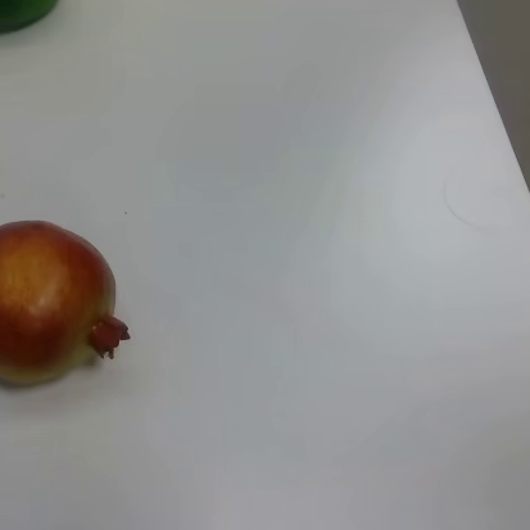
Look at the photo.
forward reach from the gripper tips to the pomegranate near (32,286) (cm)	20.5
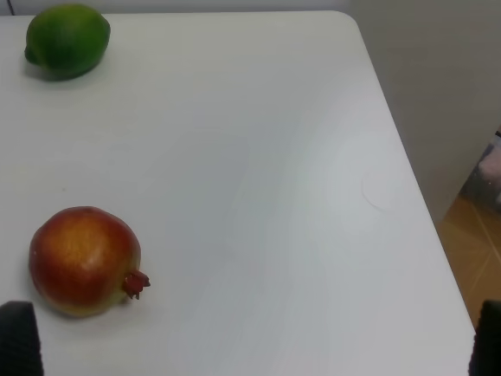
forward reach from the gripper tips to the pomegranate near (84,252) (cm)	20.5
